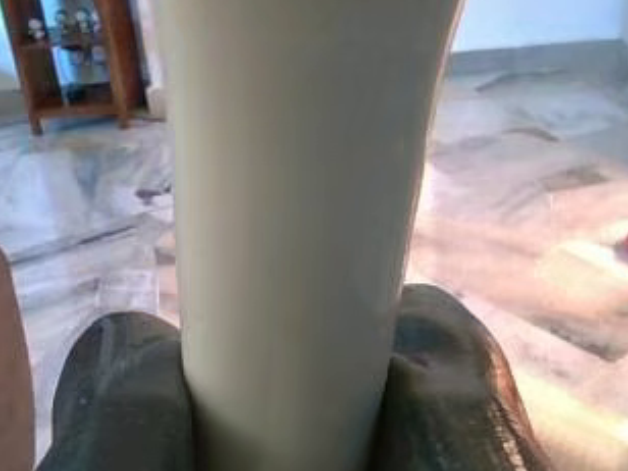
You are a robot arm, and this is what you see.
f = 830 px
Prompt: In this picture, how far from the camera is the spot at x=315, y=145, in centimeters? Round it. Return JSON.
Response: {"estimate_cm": 6}

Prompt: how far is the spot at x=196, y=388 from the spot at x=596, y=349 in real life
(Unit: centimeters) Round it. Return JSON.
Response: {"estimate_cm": 147}

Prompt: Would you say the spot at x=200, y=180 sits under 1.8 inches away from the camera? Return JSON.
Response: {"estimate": false}

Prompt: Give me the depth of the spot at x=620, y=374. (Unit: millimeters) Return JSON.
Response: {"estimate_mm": 1391}

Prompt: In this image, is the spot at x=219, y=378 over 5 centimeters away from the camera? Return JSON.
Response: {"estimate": true}

